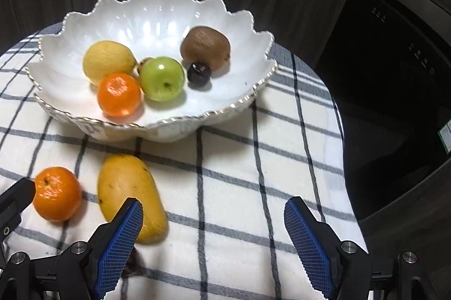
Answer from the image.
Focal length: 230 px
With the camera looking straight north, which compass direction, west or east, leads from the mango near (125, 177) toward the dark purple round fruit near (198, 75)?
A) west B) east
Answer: B
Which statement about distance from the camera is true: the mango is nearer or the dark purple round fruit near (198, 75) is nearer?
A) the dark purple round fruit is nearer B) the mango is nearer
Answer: B
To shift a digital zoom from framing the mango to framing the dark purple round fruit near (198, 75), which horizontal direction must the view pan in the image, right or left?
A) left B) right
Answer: B
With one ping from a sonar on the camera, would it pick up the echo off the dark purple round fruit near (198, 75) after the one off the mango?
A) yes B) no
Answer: A
